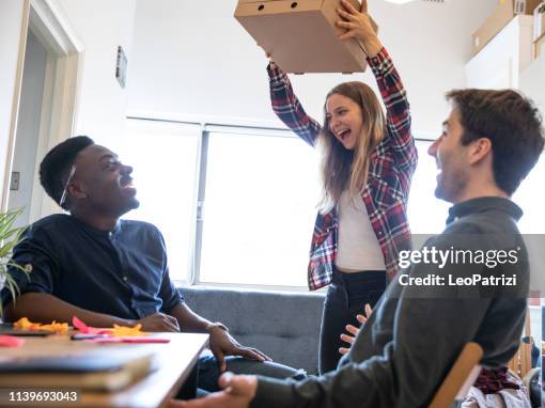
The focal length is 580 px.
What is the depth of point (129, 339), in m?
1.040
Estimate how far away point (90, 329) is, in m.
1.142
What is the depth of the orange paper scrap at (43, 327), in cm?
115.1
